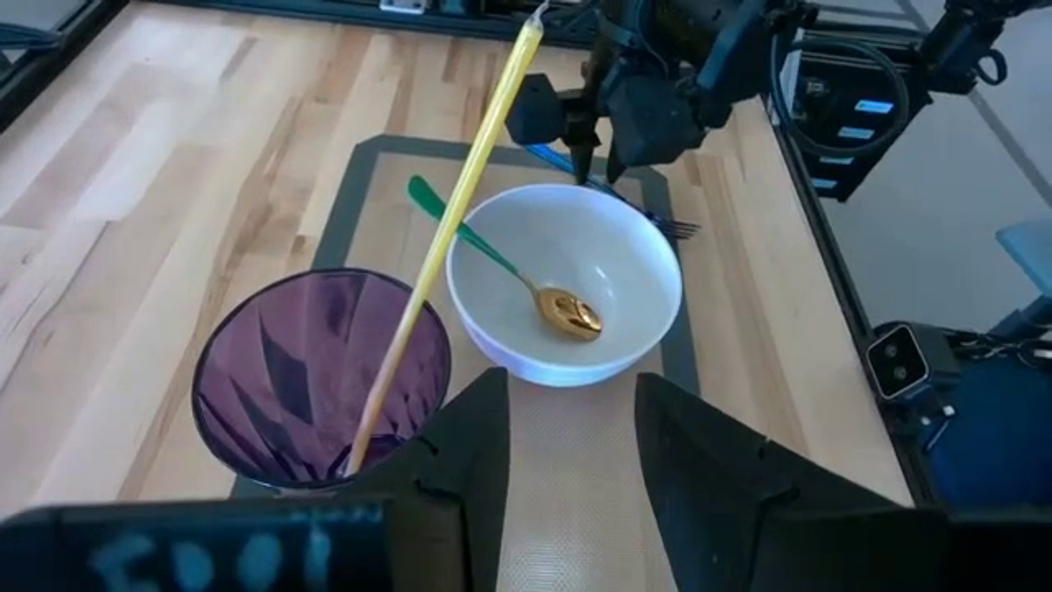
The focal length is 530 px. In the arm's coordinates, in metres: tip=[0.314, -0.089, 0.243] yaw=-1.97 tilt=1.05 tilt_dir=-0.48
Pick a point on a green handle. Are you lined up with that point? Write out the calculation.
Green handle: pixel (475, 240)
Going straight down, the gripper lands: below the image
Gap right in the image ≈ -0.025 m
Gap up in the image ≈ 0.217 m
Image right, in the arm's axes = (cos(yaw), sin(yaw)) = (cos(-1.97), sin(-1.97)) = (-0.389, -0.921)
Image up, in the arm's axes = (-sin(yaw), cos(yaw)) = (0.921, -0.389)
Move = gap right * image right + gap up * image up = -0.025 * (-0.389, -0.921) + 0.217 * (0.921, -0.389) = (0.210, -0.061) m
Target = tip + move = (0.314, -0.089) + (0.210, -0.061) = (0.524, -0.150) m
Distance to move = sqrt(0.210^2 + (-0.061)^2) = 0.219 m
Lined up (within 0.02 m)? 0.219 >= 0.02, so no
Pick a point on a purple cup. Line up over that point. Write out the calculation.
Purple cup: pixel (321, 379)
Going straight down, the gripper lands: below the image
Gap right in the image ≈ -0.097 m
Gap up in the image ≈ 0.089 m
Image right, in the arm's axes = (cos(yaw), sin(yaw)) = (cos(-1.97), sin(-1.97)) = (-0.389, -0.921)
Image up, in the arm's axes = (-sin(yaw), cos(yaw)) = (0.921, -0.389)
Move = gap right * image right + gap up * image up = -0.097 * (-0.389, -0.921) + 0.089 * (0.921, -0.389) = (0.120, 0.055) m
Target = tip + move = (0.314, -0.089) + (0.120, 0.055) = (0.434, -0.034) m
Distance to move = sqrt(0.120^2 + 0.055^2) = 0.132 m
Already lined up (within 0.02 m)? 0.132 >= 0.02, so no
